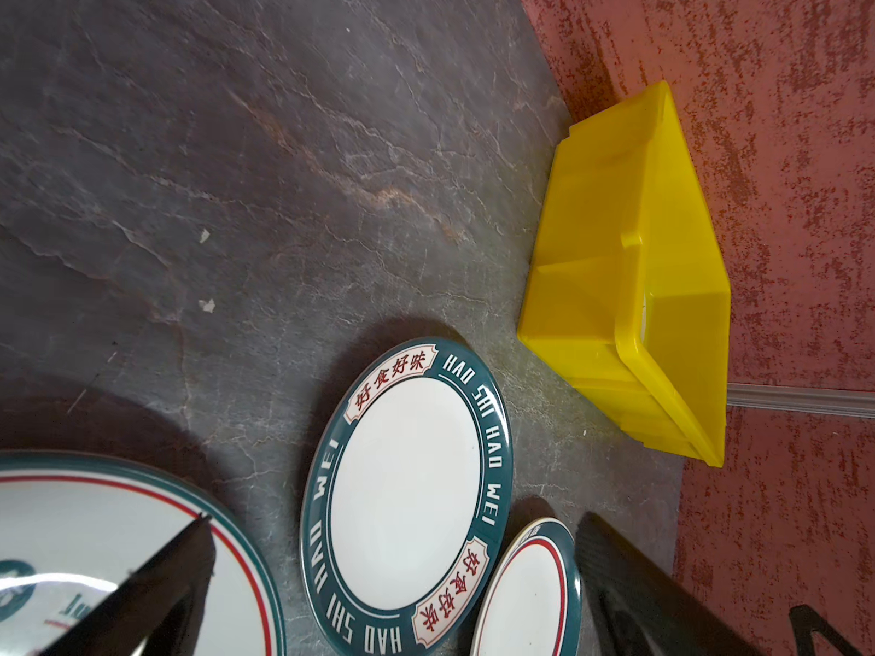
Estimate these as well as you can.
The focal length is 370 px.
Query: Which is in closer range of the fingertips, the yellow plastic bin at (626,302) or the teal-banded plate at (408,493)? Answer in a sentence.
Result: I'd say the teal-banded plate.
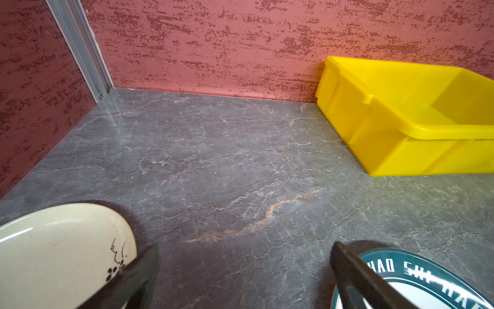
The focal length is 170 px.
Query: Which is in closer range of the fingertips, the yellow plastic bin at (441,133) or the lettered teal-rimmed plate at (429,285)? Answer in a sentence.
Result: I'd say the lettered teal-rimmed plate.
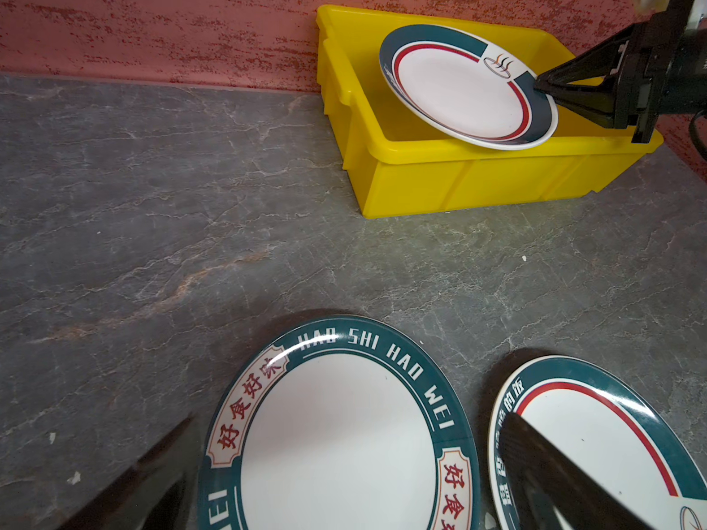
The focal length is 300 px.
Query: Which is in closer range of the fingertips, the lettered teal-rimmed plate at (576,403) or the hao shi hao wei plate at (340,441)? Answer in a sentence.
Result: I'd say the hao shi hao wei plate.
